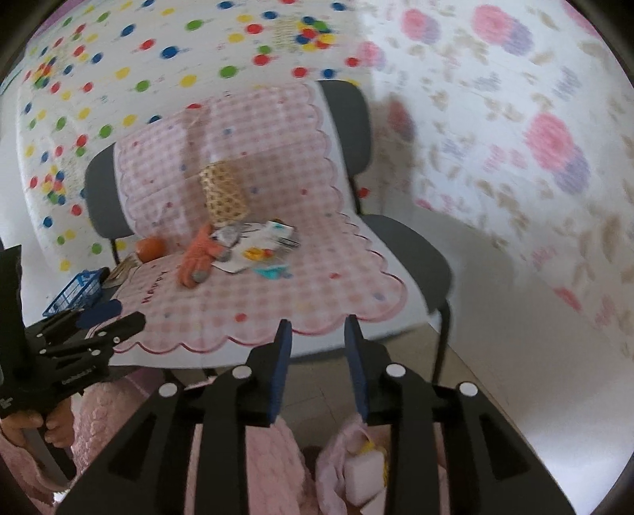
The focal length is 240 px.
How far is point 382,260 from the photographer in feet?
1.212

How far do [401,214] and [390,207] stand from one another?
0.075m

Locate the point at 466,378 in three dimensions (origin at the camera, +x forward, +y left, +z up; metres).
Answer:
(0.601, -0.468, -0.346)

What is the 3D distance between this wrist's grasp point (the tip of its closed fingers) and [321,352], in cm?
15.5

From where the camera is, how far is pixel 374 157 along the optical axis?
0.826 m

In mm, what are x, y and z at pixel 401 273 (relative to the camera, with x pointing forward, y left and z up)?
(334, -121, -8)

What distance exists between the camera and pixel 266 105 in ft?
1.548

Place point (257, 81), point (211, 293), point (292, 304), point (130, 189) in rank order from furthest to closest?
point (257, 81)
point (130, 189)
point (211, 293)
point (292, 304)

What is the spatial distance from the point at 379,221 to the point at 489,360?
510 millimetres

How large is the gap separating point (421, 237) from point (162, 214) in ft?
1.923

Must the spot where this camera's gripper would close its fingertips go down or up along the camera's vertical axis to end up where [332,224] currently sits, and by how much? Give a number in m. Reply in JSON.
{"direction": "up", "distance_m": 0.133}

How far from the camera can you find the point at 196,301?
33.1 centimetres

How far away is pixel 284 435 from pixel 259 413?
0.826 ft

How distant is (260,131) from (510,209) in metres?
0.575

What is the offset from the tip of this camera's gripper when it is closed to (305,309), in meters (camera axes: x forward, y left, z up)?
(0.178, 0.015, -0.018)

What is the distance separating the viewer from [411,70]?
474mm

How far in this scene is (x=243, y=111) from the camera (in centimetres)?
46.8

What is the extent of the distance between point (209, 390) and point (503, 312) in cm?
63.5

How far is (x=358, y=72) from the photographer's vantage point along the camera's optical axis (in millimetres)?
618

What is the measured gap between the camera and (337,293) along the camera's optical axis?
0.325 metres

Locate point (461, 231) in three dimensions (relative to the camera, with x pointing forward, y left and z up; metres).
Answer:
(0.551, -0.379, 0.093)

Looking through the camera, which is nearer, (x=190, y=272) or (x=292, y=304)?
(x=292, y=304)

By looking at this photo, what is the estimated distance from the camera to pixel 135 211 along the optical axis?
0.495 meters

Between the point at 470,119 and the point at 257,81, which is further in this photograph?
the point at 257,81

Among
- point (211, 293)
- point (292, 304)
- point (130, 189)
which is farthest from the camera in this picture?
point (130, 189)

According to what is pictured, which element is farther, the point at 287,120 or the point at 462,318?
the point at 462,318

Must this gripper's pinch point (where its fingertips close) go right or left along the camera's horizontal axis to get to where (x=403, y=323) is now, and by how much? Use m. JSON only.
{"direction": "right", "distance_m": 0.106}
